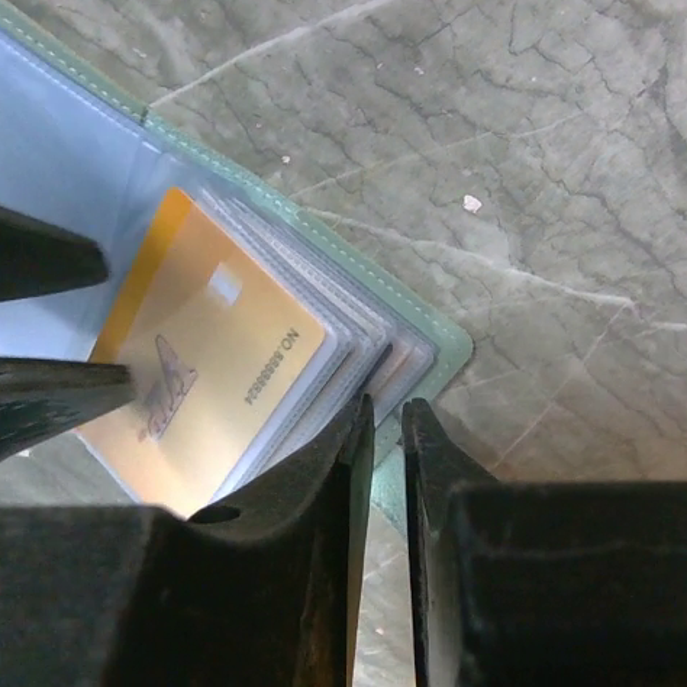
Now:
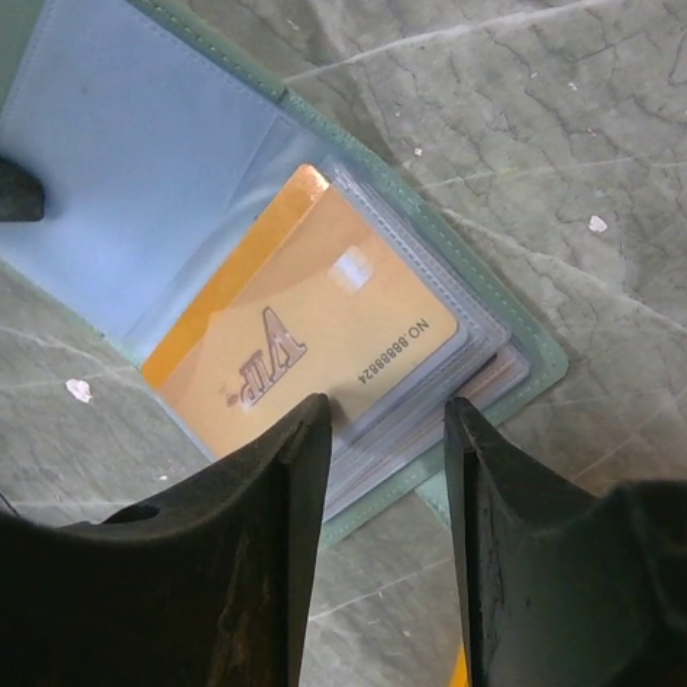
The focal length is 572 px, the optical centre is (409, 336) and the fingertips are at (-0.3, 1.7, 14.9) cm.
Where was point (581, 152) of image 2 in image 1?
[442, 135]
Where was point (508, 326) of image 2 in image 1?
[396, 320]
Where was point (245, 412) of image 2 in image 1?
[154, 446]
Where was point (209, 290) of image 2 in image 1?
[109, 325]
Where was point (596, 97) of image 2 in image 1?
[444, 78]
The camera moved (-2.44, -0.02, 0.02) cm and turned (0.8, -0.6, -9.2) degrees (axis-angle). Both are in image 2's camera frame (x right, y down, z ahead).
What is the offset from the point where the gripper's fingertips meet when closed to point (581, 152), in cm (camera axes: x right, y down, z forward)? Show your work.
Match in image 1: (442, 135)
Lens distortion: small
Without the rotation = (442, 135) rotated by (-0.8, 0.6, 9.2) degrees = (479, 152)
Disparity in x = 479 - 581 = -102 px
Pixels from centre = 479 - 409 = 70 px
Depth = (focal length × move right - pixels from centre × move ahead) / disparity = (572 × (-2.44) - 70 × 0.02) / (-102) = (-1395.68 - 1.4) / (-102) = -1397.08 / (-102) = 13.7 cm
Right of the camera = (x - centre x) × depth / focal length = (581 - 409) × 13.7 / 572 = 4.1 cm
Down from the camera = (y - centre y) × depth / focal length = (152 - 336) × 13.7 / 572 = -4.4 cm
From the fingertips = (right, down, depth) - fingertips = (4.1, -4.4, 13.7) - (-0.3, 1.7, 14.9) = (4.4, -6.1, -1.2) cm
Between the fingers? no
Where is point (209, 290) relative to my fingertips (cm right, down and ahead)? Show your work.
Match in image 1: (109, 325)
Lens distortion: small
Without the rotation = (109, 325) rotated by (-0.8, 0.6, 9.2) degrees = (122, 286)
Disparity in x = 122 - 209 = -87 px
Pixels from centre = 122 - 409 = -287 px
Depth = (focal length × move right - pixels from centre × move ahead) / disparity = (572 × (-2.44) - (-287) × 0.02) / (-87) = (-1395.68 - (-5.74)) / (-87) = -1389.94 / (-87) = 16.0 cm
Right of the camera = (x - centre x) × depth / focal length = (209 - 409) × 16.0 / 572 = -5.6 cm
Down from the camera = (y - centre y) × depth / focal length = (290 - 336) × 16.0 / 572 = -1.3 cm
From the fingertips = (right, down, depth) - fingertips = (-5.6, -1.3, 16.0) - (-0.3, 1.7, 14.9) = (-5.3, -3.0, 1.1) cm
Between the fingers? no
